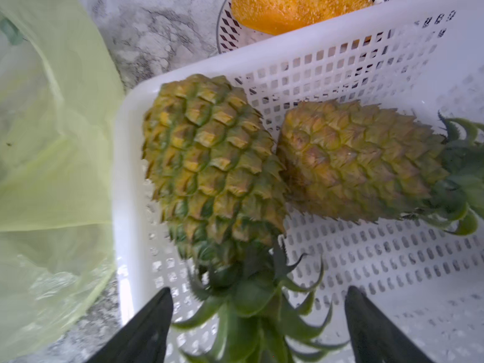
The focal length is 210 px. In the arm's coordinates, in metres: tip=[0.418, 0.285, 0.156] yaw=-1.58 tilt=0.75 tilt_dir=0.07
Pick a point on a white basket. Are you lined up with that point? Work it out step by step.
White basket: pixel (123, 181)
Where the gripper would land if lowered vertically: (262, 297)
Offset right in the image ≈ -0.105 m
Offset up in the image ≈ 0.064 m
Image right, in the arm's axes = (cos(yaw), sin(yaw)) = (cos(-1.58), sin(-1.58)) = (-0.009, -1.000)
Image up, in the arm's axes = (-sin(yaw), cos(yaw)) = (1.000, -0.009)
Move = offset right × image right + offset up × image up = -0.105 × (-0.009, -1.000) + 0.064 × (1.000, -0.009) = (0.065, 0.104) m
New position = tip + move = (0.418, 0.285) + (0.065, 0.104) = (0.483, 0.389) m
Length of the move = √(0.065² + 0.104²) = 0.123 m
Lined up (within 0.02 m)? 0.123 ≥ 0.02, so no
